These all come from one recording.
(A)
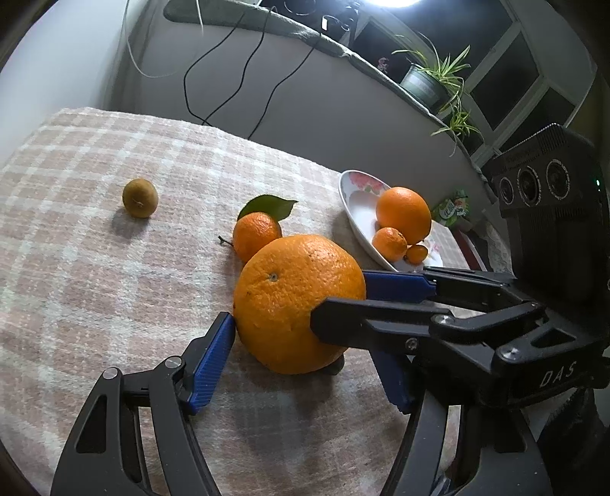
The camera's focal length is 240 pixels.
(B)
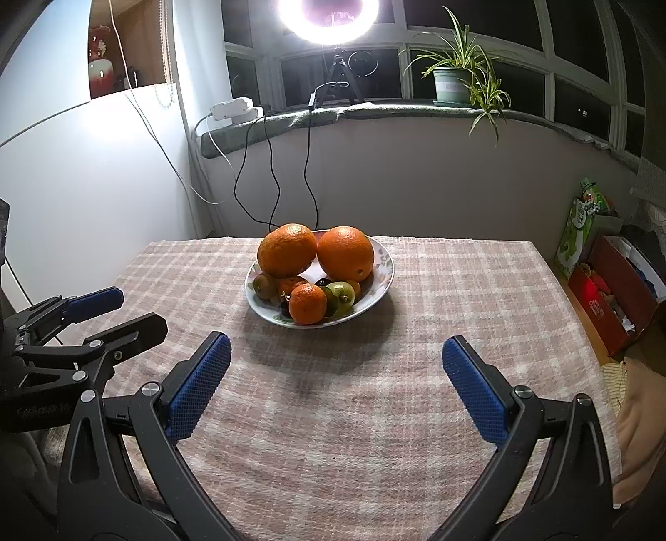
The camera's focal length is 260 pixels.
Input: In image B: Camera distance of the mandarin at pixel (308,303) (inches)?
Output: 8.8
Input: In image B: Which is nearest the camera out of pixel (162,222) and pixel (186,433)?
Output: pixel (186,433)
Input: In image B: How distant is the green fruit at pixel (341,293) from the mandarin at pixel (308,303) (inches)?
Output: 1.4
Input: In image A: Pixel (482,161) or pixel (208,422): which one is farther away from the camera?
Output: pixel (482,161)
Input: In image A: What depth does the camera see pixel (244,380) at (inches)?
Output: 4.6
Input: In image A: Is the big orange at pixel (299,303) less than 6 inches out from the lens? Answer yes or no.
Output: yes
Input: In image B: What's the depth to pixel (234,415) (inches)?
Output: 7.4
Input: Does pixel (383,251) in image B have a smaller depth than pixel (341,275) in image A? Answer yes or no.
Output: no
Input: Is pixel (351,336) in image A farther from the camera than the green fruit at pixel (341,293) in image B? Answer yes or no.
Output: no
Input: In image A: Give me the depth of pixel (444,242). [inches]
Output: 17.1
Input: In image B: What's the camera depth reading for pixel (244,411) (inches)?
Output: 7.5
